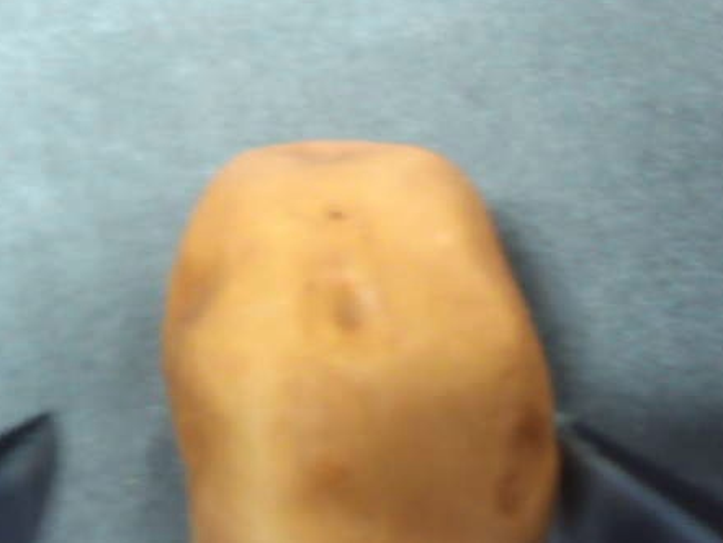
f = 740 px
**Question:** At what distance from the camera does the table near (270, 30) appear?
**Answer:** Estimated at 0.186 meters.

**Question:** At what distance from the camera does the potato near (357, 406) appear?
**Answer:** Estimated at 0.099 meters.

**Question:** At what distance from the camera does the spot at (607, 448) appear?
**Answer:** Estimated at 0.121 meters.

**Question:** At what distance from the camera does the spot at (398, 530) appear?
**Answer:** Estimated at 0.097 meters.

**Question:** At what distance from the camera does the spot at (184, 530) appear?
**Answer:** Estimated at 0.153 meters.

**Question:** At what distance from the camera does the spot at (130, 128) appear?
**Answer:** Estimated at 0.181 meters.

